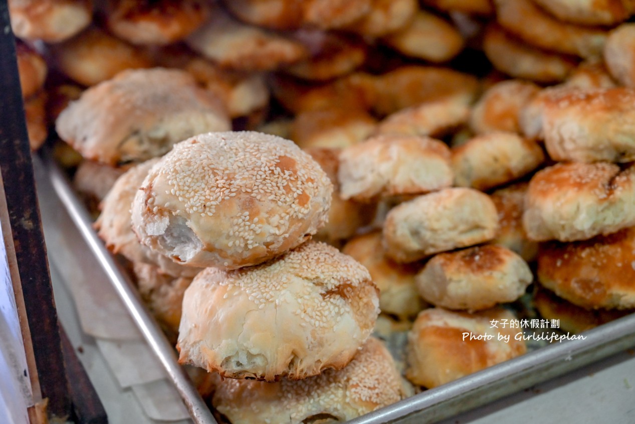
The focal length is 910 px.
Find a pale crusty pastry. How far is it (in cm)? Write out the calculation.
Position in the image: (231, 199)
Edges: (132, 213), (332, 186)
Apparent span = √((332 - 132)² + (213 - 186)²) = 202 px
Physical span ≈ 9.5 cm
Distance from the camera = focal length · physical span / apparent span = 910 · 9.5 / 202 = 42.8 cm
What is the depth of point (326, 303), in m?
0.429
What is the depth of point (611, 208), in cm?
49.7
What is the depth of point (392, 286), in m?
0.537
